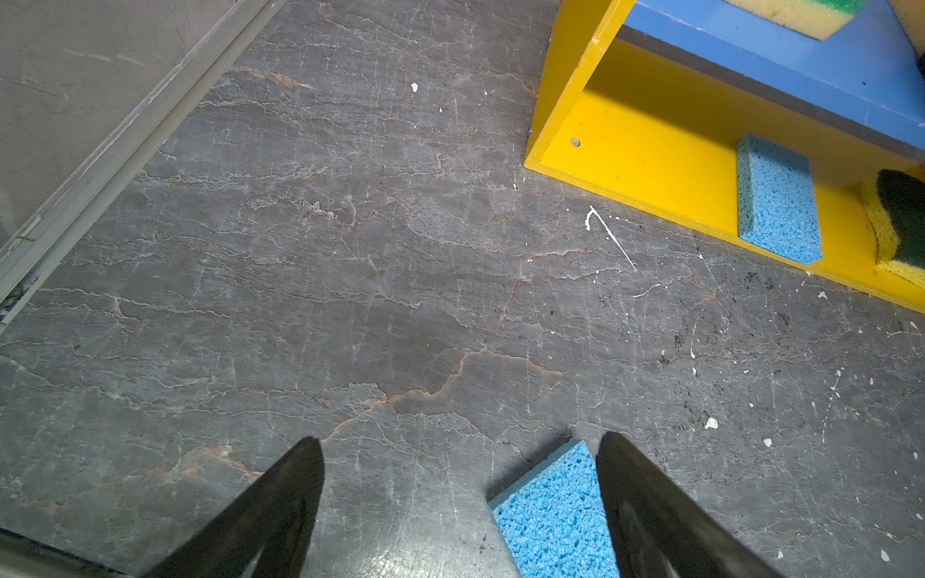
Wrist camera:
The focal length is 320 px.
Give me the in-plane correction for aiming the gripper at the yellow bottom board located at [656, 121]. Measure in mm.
210 to the right, then 70 up

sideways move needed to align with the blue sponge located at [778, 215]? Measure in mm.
311 to the right

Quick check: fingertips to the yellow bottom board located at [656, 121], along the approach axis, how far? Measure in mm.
307

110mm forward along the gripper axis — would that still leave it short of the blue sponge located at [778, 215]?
yep

